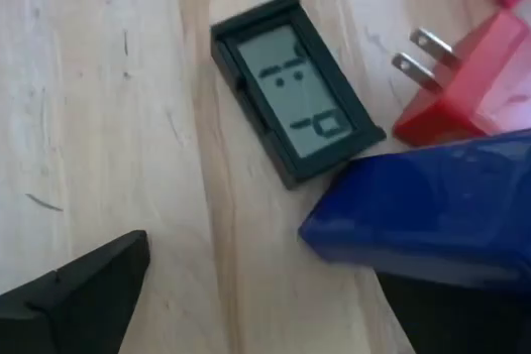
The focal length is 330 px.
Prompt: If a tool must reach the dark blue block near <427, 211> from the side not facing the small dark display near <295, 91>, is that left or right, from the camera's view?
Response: right

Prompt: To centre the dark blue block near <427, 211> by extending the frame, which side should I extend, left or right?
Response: right

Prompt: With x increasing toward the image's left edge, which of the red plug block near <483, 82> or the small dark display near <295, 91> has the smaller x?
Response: the red plug block

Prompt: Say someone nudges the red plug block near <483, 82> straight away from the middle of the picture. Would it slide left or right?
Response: right

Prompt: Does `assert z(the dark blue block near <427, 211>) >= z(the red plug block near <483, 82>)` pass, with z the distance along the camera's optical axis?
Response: no

